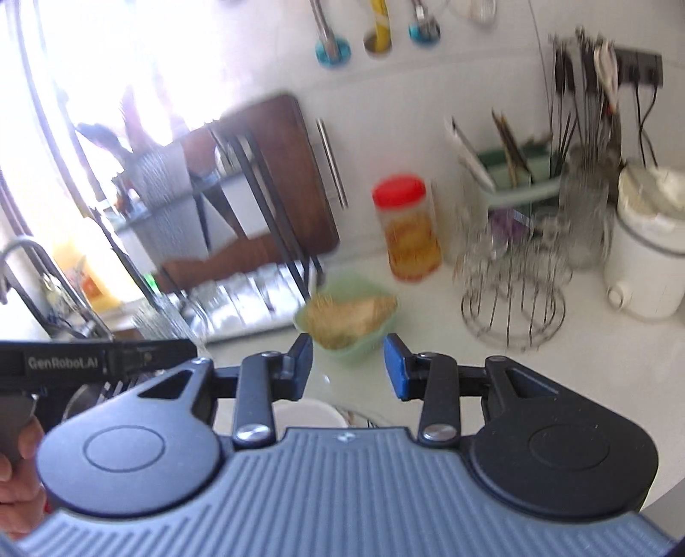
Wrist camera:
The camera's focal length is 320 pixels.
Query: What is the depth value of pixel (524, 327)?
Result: It's 39.7 centimeters away.
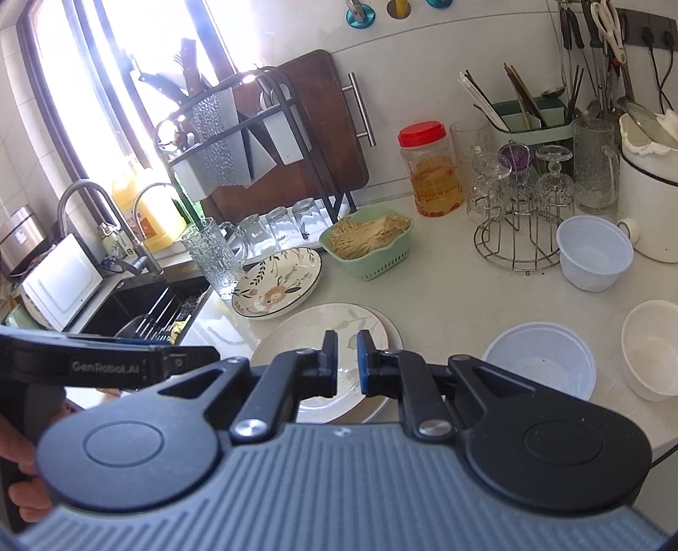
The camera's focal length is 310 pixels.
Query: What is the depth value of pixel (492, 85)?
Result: It's 48.8 centimeters away.
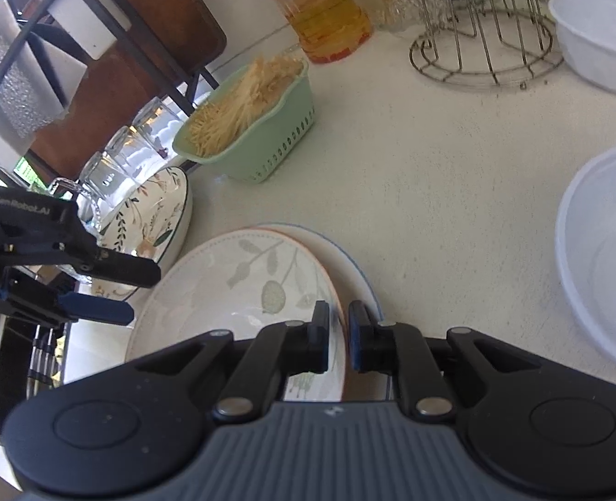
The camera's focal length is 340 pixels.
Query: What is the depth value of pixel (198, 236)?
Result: It's 32.3 centimeters away.
